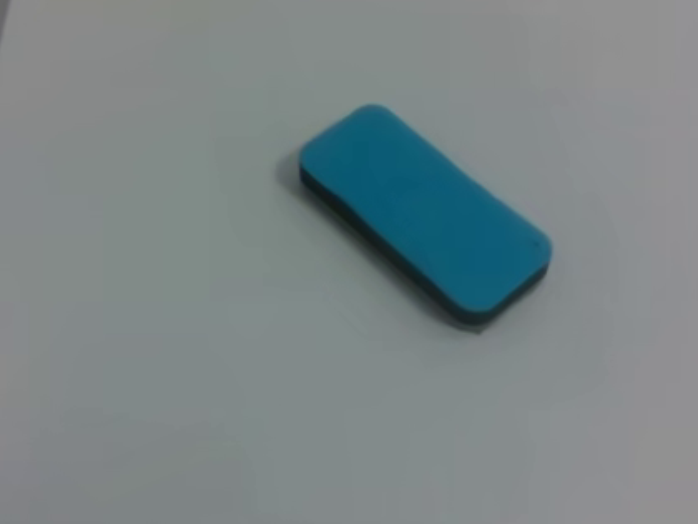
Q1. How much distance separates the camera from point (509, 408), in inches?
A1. I'd estimate 14.2 in.

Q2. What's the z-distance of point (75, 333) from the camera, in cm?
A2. It's roughly 37.3 cm from the lens.

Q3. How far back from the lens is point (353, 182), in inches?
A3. Around 15.6 in.

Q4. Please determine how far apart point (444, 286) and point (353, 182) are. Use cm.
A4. About 5.8 cm, straight-line.

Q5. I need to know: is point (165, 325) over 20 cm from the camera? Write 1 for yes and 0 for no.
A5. 1

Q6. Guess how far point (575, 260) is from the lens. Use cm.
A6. Depth: 39.2 cm.

